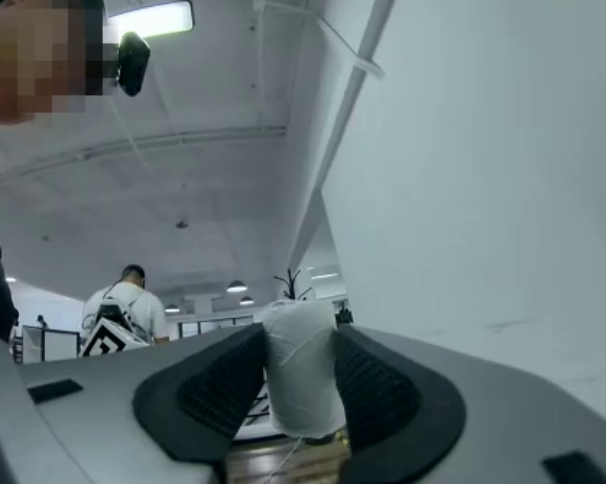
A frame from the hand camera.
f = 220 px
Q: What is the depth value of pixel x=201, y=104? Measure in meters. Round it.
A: approximately 2.1 metres
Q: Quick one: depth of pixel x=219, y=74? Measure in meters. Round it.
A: approximately 1.8 metres
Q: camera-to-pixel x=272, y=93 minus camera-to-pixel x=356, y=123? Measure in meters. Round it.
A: approximately 1.0 metres
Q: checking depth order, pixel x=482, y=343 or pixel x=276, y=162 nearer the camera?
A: pixel x=482, y=343
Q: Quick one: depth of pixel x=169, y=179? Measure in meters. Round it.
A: approximately 3.2 metres
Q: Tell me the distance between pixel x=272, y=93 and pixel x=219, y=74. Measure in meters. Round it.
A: approximately 0.6 metres
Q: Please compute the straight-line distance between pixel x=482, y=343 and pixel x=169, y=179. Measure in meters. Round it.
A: approximately 4.0 metres
